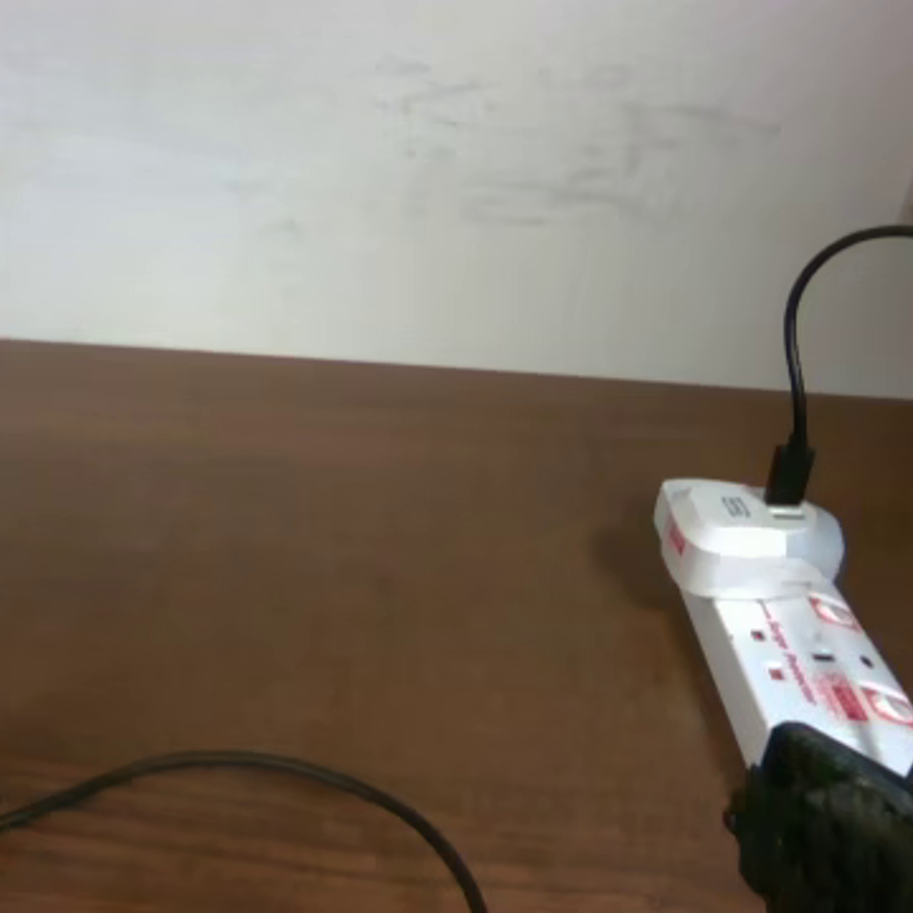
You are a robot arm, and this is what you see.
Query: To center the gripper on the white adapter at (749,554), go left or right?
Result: right
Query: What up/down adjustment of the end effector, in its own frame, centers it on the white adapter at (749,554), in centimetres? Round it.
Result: down: 11 cm
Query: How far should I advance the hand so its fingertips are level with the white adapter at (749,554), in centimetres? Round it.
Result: 23 cm
